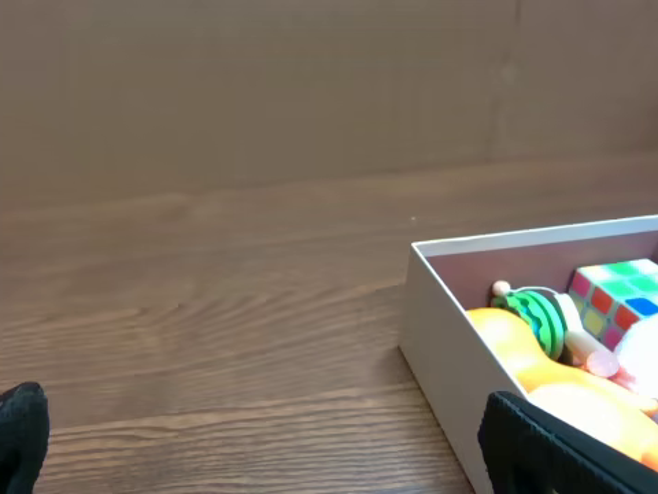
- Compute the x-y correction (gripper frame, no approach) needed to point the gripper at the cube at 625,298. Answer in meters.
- 0.235 meters right / 0.085 meters down
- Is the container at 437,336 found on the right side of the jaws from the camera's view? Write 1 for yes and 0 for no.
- 1
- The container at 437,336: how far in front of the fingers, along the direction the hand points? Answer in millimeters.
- 151 millimeters
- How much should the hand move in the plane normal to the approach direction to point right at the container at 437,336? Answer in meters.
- 0.104 meters right / 0.097 meters down
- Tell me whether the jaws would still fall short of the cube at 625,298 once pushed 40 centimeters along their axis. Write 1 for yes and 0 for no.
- 0
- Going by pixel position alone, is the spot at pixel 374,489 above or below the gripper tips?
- below
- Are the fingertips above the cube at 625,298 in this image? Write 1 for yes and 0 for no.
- 0
